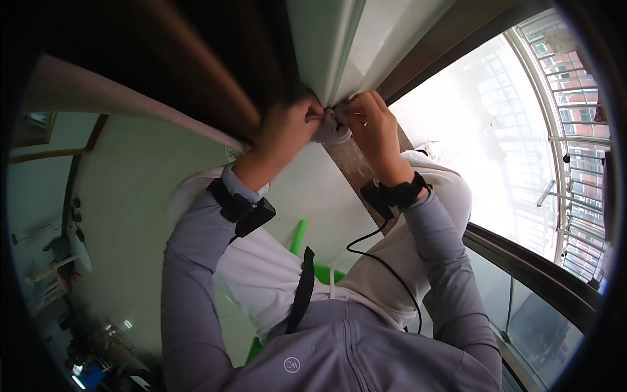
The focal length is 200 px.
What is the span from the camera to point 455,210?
286mm

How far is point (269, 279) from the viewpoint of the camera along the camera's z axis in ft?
1.121

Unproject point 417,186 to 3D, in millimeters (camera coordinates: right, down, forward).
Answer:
(152, -15, 262)

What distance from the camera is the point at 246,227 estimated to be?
294 mm

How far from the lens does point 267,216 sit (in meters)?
0.297

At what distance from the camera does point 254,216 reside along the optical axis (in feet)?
0.946

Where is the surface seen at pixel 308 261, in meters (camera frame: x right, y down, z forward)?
(-0.010, 0.154, 0.460)

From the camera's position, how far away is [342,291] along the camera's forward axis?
15.08 inches

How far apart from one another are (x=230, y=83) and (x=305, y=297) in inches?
14.59

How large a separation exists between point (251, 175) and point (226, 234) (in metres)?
0.093

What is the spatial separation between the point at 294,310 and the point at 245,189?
9.90 inches

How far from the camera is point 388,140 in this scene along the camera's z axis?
0.798 ft

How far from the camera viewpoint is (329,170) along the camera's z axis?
28.22 inches

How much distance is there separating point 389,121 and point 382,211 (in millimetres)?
150

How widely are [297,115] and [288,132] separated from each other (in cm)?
2.3

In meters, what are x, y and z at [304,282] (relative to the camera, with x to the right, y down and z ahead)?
(-0.017, 0.177, 0.387)

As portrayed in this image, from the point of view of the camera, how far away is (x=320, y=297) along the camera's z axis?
0.375 meters

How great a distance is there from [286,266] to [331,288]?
0.106 meters
